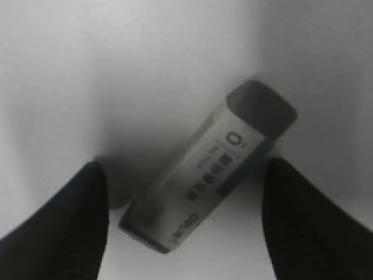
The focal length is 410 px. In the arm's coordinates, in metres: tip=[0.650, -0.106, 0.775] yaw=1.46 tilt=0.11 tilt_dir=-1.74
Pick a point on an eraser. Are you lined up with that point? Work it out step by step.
Eraser: at (210, 176)
Where the gripper would land: (188, 194)
Offset right in the image: about 0.007 m
Offset up in the image: about 0.010 m
Image right, in the arm's axes = (cos(yaw), sin(yaw)) = (cos(1.46), sin(1.46)) = (0.111, 0.994)
Image up, in the arm's axes = (-sin(yaw), cos(yaw)) = (-0.994, 0.111)
Move = offset right * image right + offset up * image up = 0.007 * (0.111, 0.994) + 0.010 * (-0.994, 0.111) = (-0.009, 0.008) m
Goal = tip + move = (0.650, -0.106) + (-0.009, 0.008) = (0.641, -0.098) m
Length of the move = sqrt((-0.009)^2 + 0.008^2) = 0.012 m
Lined up (within 0.02 m)? 0.012 < 0.02, so yes
